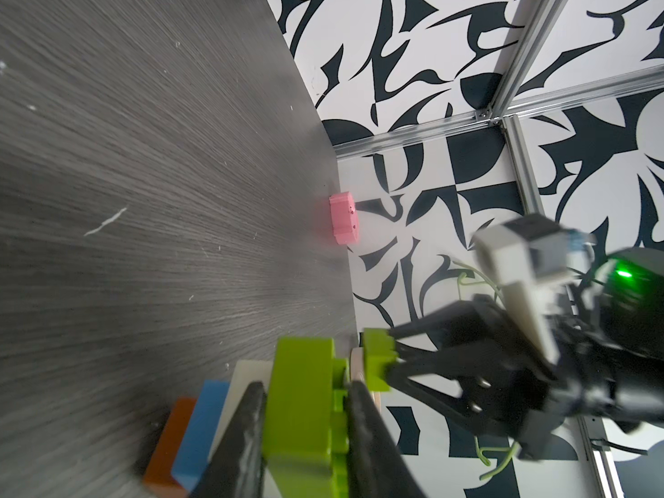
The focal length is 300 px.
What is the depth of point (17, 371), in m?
0.089
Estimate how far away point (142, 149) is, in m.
0.149
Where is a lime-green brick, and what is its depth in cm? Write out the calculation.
Location: (305, 439)
Endpoints: (264, 423), (346, 423)
Size in pixels = 346 - 264 = 82 px
Physical size: about 2.1 cm
Distance from the camera = focal length * physical size / size in pixels = 300 * 2.1 / 82 = 7.7 cm
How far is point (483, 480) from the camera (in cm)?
64.7
